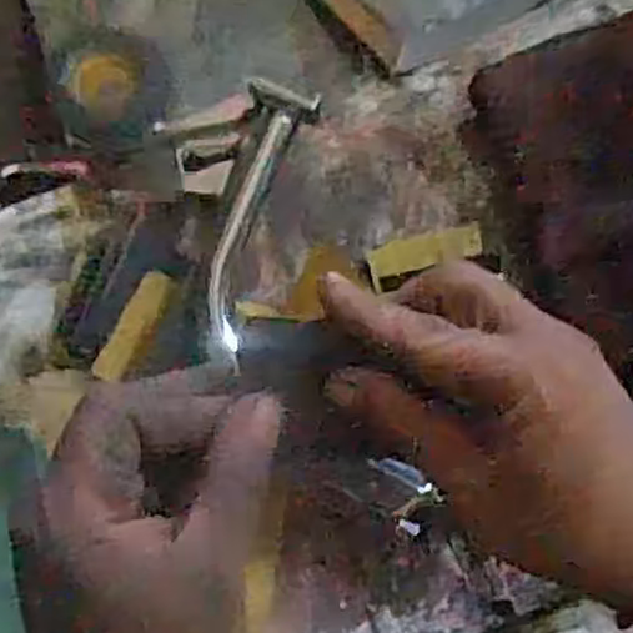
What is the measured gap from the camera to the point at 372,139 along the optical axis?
61.3 centimetres

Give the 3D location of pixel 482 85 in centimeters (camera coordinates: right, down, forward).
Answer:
(10.8, -14.8, 61.0)

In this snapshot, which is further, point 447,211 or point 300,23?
point 300,23

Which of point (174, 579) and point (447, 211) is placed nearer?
point (174, 579)

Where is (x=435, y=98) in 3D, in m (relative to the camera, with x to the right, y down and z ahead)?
(0.078, -0.141, 0.617)

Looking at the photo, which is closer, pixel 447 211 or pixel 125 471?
pixel 125 471

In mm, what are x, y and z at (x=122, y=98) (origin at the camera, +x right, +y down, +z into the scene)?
(-129, -145, 654)

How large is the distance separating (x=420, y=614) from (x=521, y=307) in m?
0.249

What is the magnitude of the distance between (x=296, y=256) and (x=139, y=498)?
0.310m

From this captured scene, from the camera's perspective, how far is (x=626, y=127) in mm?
540

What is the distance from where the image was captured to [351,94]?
629mm

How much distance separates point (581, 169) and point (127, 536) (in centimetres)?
36.9

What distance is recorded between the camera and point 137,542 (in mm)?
286

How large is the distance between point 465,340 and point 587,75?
336 millimetres

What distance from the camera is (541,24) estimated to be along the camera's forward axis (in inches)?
24.88

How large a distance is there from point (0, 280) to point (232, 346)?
0.572 ft

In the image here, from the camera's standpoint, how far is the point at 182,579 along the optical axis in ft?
0.960

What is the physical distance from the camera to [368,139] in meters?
0.613

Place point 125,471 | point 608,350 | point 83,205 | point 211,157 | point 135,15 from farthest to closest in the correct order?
point 135,15 → point 83,205 → point 211,157 → point 608,350 → point 125,471

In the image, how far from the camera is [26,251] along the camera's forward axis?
0.607 m

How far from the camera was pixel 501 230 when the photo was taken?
55.6 cm

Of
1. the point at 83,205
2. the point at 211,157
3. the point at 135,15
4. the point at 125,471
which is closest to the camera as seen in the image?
the point at 125,471
